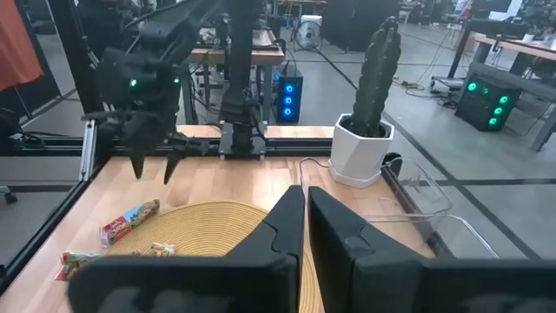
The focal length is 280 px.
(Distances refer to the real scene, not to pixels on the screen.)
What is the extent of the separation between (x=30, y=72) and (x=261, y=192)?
3352mm

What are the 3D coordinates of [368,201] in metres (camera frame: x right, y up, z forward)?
(0.208, -0.104, 0.641)

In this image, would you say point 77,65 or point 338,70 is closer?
point 77,65

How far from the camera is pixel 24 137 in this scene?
0.75 metres

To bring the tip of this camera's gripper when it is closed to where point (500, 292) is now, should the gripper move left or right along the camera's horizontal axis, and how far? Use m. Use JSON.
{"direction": "right", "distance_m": 0.017}

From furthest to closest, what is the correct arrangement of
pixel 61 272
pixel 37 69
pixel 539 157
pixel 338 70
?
1. pixel 338 70
2. pixel 37 69
3. pixel 539 157
4. pixel 61 272

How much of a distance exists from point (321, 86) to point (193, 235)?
12.249 feet

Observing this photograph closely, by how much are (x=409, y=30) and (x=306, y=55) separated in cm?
186.5

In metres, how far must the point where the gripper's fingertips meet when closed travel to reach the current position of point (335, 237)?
0.04

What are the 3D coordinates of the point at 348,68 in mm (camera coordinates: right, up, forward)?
(1226, 1507, 4838)

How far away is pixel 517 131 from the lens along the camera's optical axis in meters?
3.14

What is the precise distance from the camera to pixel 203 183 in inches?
26.23

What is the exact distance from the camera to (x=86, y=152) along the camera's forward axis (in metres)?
0.68

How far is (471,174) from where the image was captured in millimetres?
2346

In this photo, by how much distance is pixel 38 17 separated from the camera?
3331 mm

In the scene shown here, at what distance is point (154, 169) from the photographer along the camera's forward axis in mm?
702

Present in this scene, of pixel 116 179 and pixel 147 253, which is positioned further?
pixel 116 179

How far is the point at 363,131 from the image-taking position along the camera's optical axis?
642 millimetres

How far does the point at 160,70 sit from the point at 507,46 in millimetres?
3788

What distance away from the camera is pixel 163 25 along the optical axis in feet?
1.45

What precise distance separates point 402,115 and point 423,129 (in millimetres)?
377

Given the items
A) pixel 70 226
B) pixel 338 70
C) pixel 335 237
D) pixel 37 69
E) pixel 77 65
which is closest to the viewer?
pixel 335 237

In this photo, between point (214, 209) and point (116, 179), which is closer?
point (214, 209)

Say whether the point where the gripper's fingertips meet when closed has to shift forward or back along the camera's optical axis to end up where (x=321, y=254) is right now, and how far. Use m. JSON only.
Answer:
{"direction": "back", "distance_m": 0.024}

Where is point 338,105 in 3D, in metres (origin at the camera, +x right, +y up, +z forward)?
(0.735, 0.607, 3.409)

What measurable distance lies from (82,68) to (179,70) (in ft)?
1.09

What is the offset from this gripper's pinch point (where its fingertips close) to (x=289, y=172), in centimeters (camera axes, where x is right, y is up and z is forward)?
(2.0, -2.4, 61.3)
